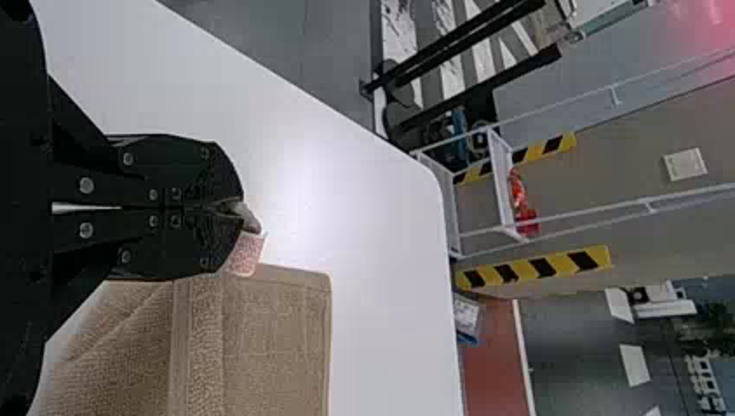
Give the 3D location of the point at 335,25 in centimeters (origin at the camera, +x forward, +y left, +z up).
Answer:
(202.9, 17.4, 99.0)

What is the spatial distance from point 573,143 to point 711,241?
0.720 meters

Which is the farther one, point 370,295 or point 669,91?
point 669,91

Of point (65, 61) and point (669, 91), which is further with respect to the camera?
point (669, 91)

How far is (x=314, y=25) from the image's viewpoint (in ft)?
6.184

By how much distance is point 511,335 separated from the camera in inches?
104.89

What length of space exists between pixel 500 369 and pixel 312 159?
2439 millimetres

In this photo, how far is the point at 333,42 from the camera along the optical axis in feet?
6.500

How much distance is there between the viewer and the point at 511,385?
2.453 meters

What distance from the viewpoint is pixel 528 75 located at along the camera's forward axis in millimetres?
2265

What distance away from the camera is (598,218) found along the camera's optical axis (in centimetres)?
173.9

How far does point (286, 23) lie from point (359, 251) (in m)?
1.631

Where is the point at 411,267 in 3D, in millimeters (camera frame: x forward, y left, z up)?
(479, -56, -75)

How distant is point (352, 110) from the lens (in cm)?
193.6

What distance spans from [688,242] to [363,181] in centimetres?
171.2

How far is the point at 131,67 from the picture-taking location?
0.991ft

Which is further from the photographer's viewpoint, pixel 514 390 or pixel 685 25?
pixel 514 390

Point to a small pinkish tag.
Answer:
(244, 254)
